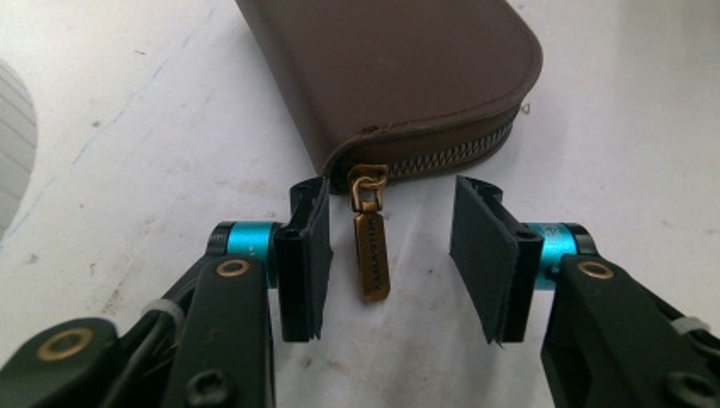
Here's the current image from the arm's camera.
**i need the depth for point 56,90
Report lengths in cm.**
13.6 cm

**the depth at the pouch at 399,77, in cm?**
10.7 cm

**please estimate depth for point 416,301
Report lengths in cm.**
10.4 cm

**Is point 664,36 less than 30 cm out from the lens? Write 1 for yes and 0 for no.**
1

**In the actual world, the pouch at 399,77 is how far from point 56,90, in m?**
0.128 m

